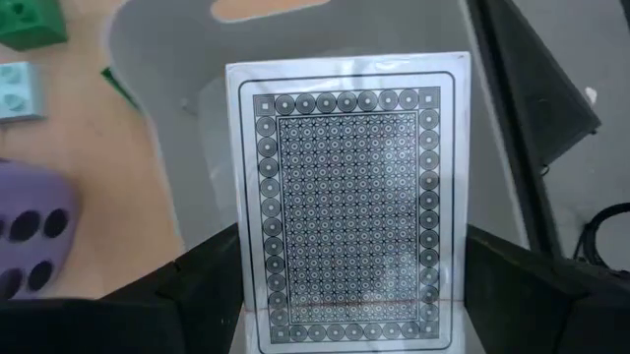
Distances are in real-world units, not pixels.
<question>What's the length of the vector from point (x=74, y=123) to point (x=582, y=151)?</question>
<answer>1412 mm</answer>
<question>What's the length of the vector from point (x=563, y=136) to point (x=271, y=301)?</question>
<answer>670 mm</answer>
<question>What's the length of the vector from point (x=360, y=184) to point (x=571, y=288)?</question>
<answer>49 mm</answer>
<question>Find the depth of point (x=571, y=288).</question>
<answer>60 mm</answer>
